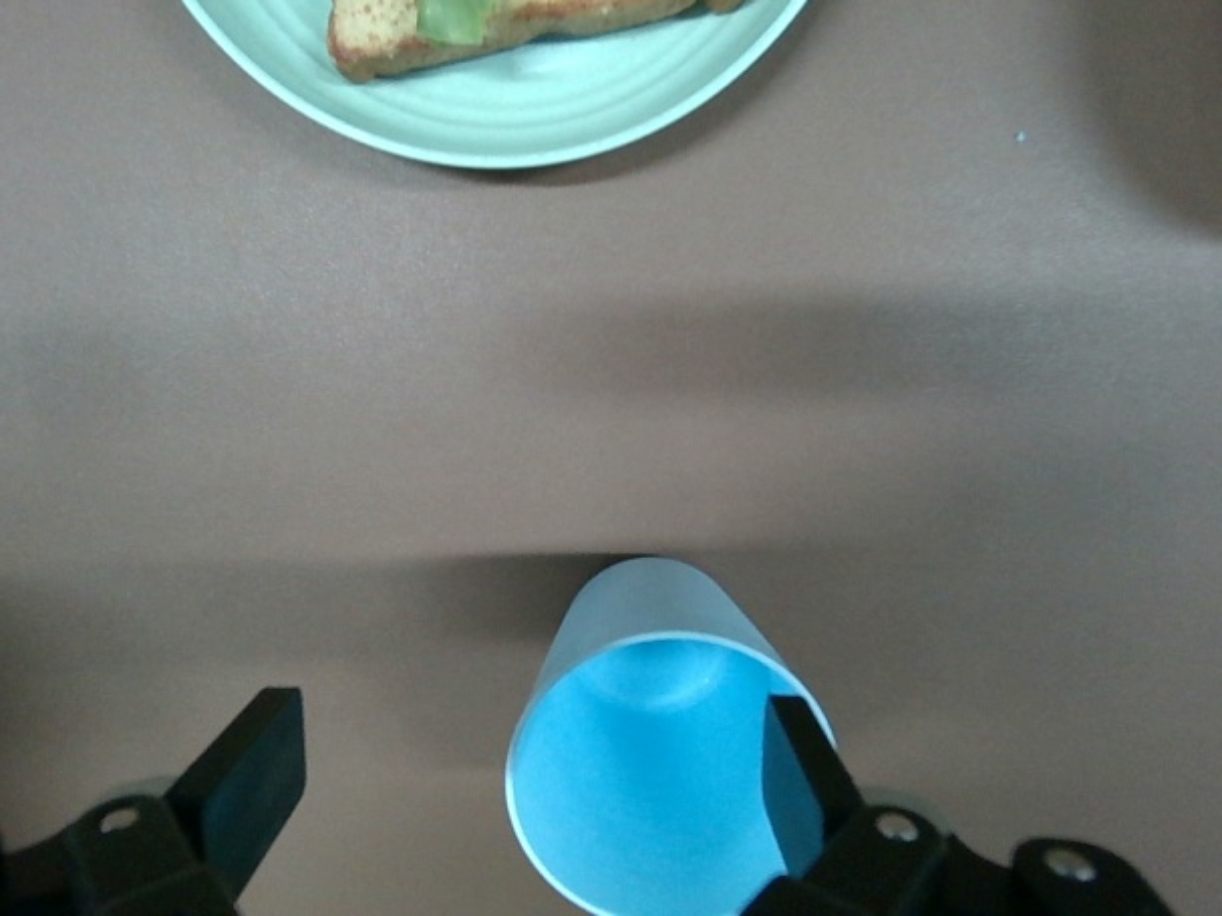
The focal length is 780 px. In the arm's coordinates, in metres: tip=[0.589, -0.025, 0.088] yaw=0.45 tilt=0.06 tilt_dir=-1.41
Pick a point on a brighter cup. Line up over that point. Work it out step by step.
Brighter cup: pixel (633, 764)
Where the gripper would land: (541, 695)
Error right in the image ≈ 0.024 m
Error up in the image ≈ -0.049 m
Image right, in the arm's axes = (cos(yaw), sin(yaw)) = (cos(0.45), sin(0.45)) = (0.900, 0.435)
Image up, in the arm's axes = (-sin(yaw), cos(yaw)) = (-0.435, 0.900)
Move = error right × image right + error up × image up = 0.024 × (0.900, 0.435) + (-0.049) × (-0.435, 0.900) = (0.043, -0.034) m
Target = tip + move = (0.589, -0.025) + (0.043, -0.034) = (0.632, -0.059) m
Distance to move = √(0.043² + (-0.034)²) = 0.055 m
Lined up to begin with (within 0.02 m)? 0.055 ≥ 0.02, so no
